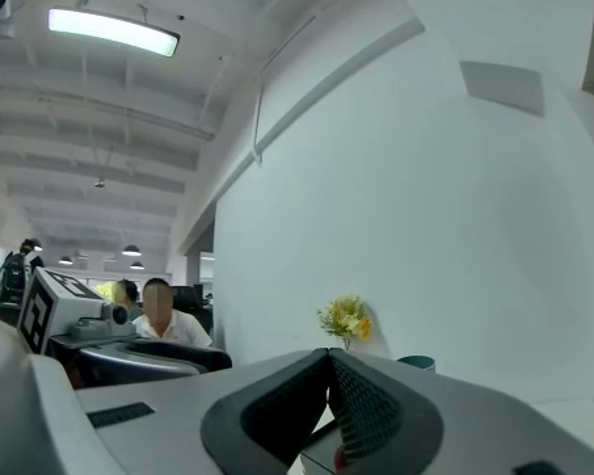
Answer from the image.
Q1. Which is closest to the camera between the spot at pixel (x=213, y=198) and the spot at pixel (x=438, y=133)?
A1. The spot at pixel (x=438, y=133) sits closer.

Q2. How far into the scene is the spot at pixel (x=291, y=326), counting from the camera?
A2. That's 89.2 centimetres.

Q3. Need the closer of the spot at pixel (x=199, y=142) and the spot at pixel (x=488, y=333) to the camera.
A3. Should be the spot at pixel (x=488, y=333).

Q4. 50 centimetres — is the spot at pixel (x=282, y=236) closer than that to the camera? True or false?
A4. False

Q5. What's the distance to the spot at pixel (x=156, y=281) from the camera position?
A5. Its depth is about 107.7 centimetres.

